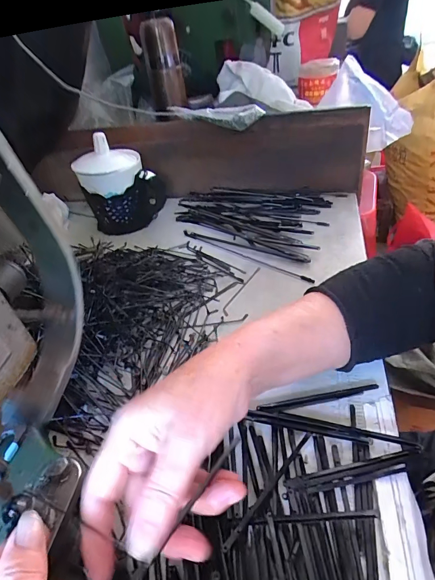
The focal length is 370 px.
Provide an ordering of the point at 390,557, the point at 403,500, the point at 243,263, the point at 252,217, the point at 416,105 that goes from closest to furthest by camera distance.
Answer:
the point at 390,557 < the point at 403,500 < the point at 243,263 < the point at 252,217 < the point at 416,105

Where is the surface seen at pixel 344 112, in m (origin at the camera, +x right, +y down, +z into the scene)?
(0.174, -0.244, 0.503)

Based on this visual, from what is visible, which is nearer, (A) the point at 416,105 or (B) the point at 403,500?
(B) the point at 403,500

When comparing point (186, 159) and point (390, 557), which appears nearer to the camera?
point (390, 557)

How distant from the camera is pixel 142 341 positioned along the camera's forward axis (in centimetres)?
36.0

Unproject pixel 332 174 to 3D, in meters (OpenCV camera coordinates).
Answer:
(0.175, -0.176, 0.558)

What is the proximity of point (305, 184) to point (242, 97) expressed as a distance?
0.257 metres

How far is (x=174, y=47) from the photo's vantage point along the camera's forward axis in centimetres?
60.1

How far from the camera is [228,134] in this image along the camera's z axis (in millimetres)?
529

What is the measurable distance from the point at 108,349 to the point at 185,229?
0.235m

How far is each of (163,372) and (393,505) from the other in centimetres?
20.2

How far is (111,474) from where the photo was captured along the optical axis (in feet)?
0.656

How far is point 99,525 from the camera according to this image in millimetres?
192

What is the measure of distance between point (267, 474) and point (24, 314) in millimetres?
198

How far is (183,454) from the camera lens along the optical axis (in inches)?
7.49

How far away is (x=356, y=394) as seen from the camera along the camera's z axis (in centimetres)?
29.6

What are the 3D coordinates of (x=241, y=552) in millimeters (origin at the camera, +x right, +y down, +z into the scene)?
(14, 159, 222)

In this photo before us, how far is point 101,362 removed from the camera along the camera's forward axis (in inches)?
13.23

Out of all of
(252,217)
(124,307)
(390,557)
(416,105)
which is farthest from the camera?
(416,105)

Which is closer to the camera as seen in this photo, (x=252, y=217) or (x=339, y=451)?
(x=339, y=451)

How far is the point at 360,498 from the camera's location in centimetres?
23.9

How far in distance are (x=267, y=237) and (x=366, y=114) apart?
236 mm

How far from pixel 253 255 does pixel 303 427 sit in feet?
0.774
